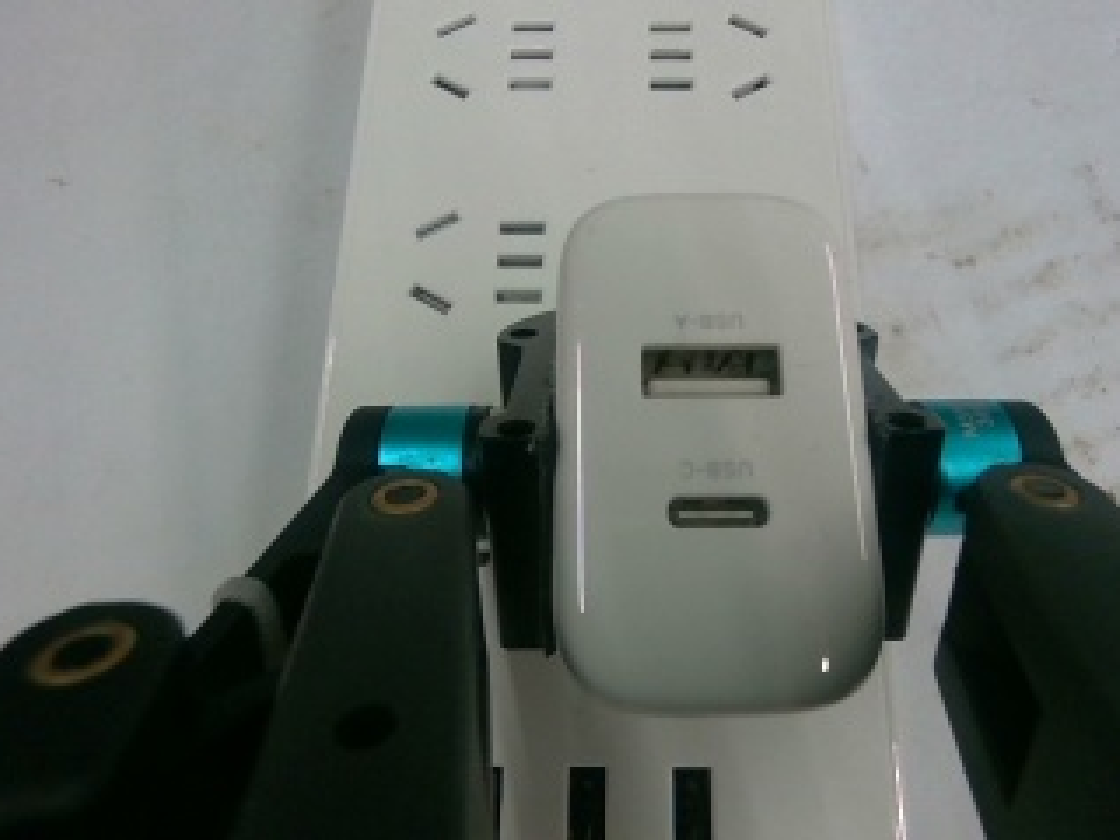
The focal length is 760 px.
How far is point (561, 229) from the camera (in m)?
0.127
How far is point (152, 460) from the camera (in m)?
0.146
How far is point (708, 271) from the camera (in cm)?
9.0
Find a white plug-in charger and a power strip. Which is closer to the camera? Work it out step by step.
White plug-in charger: pixel (715, 512), depth ~ 8.3 cm
Power strip: pixel (551, 106), depth ~ 13.4 cm
Comparison: 8.3 < 13.4
Answer: white plug-in charger
